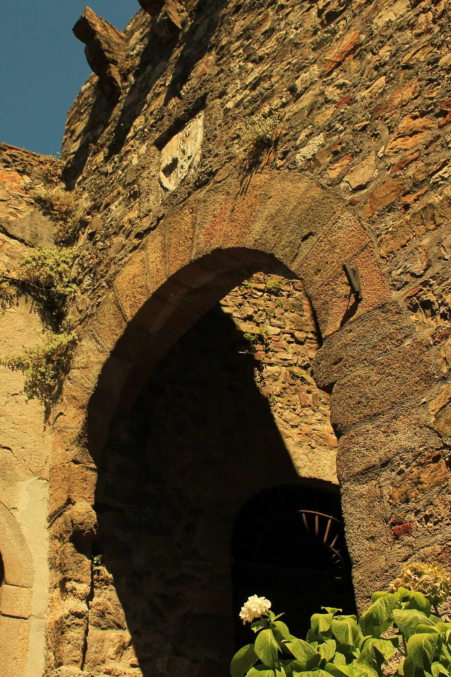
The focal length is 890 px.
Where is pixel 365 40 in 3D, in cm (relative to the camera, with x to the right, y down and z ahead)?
(59, -125, 372)

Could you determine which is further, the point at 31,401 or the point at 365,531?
the point at 31,401

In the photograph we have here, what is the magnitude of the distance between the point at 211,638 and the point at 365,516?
273cm

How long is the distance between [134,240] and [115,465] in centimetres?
135

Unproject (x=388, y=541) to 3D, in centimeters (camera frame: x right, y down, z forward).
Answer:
(50, 63, 278)

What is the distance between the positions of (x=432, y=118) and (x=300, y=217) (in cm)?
70

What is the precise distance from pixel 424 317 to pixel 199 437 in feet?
10.1

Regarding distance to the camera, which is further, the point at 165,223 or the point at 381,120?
the point at 165,223

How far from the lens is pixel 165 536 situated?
5.38 metres

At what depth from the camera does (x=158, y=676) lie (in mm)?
4959

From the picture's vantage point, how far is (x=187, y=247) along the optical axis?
4.50 meters

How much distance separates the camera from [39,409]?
206 inches

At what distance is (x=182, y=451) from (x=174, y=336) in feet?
3.11

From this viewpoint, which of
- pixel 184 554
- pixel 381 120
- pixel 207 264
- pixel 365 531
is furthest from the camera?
pixel 184 554

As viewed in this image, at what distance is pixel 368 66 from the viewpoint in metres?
3.66

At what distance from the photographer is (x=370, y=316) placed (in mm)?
3155

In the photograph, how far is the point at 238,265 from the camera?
14.7 feet

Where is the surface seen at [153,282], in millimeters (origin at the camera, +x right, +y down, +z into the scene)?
(-391, -306, 4782)

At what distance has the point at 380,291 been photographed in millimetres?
3167

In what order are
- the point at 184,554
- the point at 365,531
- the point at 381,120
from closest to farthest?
the point at 365,531 < the point at 381,120 < the point at 184,554

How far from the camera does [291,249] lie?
12.1ft

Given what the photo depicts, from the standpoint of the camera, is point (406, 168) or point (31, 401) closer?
point (406, 168)

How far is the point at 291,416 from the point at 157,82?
8.31 ft
